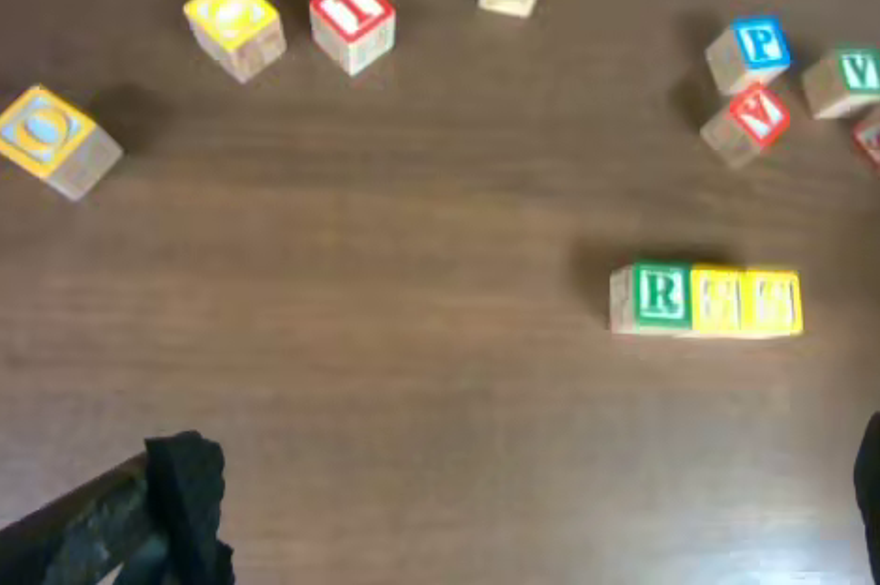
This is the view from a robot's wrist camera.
The separation between the fingertips and the yellow cubes located at (719, 302) measures 223 mm.
